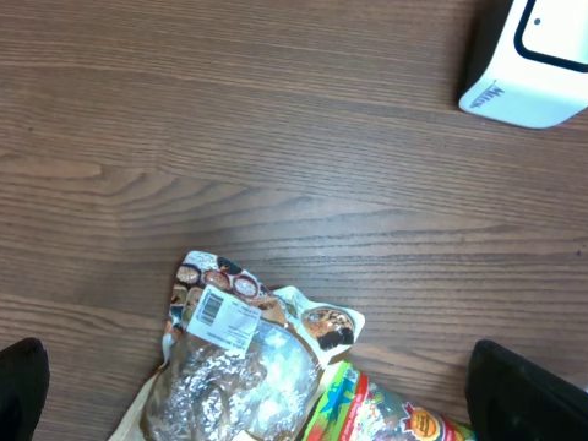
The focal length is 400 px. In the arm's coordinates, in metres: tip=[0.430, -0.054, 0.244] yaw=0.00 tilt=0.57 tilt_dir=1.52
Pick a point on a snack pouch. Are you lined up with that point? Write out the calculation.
Snack pouch: at (259, 342)
Going straight down, the gripper lands at: (242, 295)
Error right in the image: about 0.013 m
Error up in the image: about -0.035 m
Image right, in the arm's axes = (cos(yaw), sin(yaw)) = (cos(0.00), sin(0.00)) = (1.000, 0.000)
Image up, in the arm's axes = (-sin(yaw), cos(yaw)) = (0.000, 1.000)
Move = error right * image right + error up * image up = 0.013 * (1.000, 0.000) + (-0.035) * (0.000, 1.000) = (0.013, -0.035) m
New position = tip + move = (0.430, -0.054) + (0.013, -0.035) = (0.443, -0.089) m
Length of the move = sqrt(0.013^2 + (-0.035)^2) = 0.037 m
Lined up (within 0.02 m)? 0.037 >= 0.02, so no
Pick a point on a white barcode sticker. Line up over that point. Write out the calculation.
White barcode sticker: at (223, 322)
Going straight down, the gripper lands at: (242, 295)
Error right in the image: about -0.014 m
Error up in the image: about -0.020 m
Image right, in the arm's axes = (cos(yaw), sin(yaw)) = (cos(0.00), sin(0.00)) = (1.000, 0.000)
Image up, in the arm's axes = (-sin(yaw), cos(yaw)) = (0.000, 1.000)
Move = error right * image right + error up * image up = -0.014 * (1.000, 0.000) + (-0.020) * (0.000, 1.000) = (-0.014, -0.020) m
New position = tip + move = (0.430, -0.054) + (-0.014, -0.020) = (0.416, -0.074) m
Length of the move = sqrt((-0.014)^2 + (-0.020)^2) = 0.024 m
Lined up to begin with (within 0.02 m)? 0.024 >= 0.02, so no
